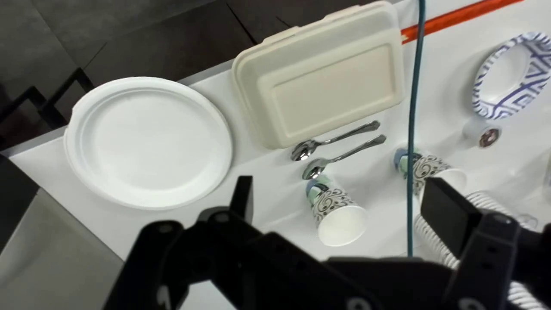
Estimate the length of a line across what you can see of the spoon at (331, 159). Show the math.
Actual size ≈ 15.6 cm
Edges: (302, 175), (380, 134)
Size in the image = √((380 - 302)² + (175 - 134)²) = 88 px
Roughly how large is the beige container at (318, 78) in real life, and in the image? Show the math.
Actual size ≈ 21.3 cm
Edges: (242, 105), (401, 44)
Size in the image = √((401 - 242)² + (105 - 44)²) = 170 px
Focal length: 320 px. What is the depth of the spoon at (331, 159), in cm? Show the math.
Depth = focal length · actual size / size in the image = 320 · 15.6 / 88 = 56.7 cm
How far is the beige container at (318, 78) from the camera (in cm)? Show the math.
Depth = focal length · actual size / size in the image = 320 · 21.3 / 170 = 40.1 cm
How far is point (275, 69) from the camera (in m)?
0.373
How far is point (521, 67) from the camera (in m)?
0.541
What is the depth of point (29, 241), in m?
0.402
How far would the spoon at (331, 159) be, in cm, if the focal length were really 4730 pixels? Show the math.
Depth = focal length · actual size / size in the image = 4730 · 15.6 / 88 = 838.5 cm
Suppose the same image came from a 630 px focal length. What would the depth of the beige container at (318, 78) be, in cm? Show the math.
Depth = focal length · actual size / size in the image = 630 · 21.3 / 170 = 78.9 cm
